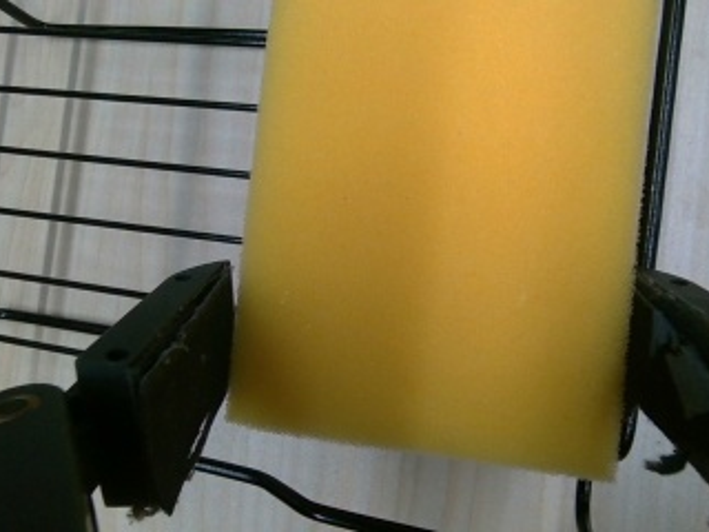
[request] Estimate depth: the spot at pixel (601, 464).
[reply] roughly 0.078 m
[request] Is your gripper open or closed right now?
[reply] My gripper is open, with its fingers spread wide apart.
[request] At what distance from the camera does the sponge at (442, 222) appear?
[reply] roughly 0.081 m
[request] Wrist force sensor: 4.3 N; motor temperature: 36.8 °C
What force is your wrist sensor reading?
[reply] My wrist force sensor reads 4.3 N.
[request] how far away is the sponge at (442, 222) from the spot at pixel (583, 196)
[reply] roughly 0.024 m
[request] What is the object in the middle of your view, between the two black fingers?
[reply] It is a yellow sponge.
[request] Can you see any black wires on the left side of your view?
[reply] Yes, there are several black wires on the left.
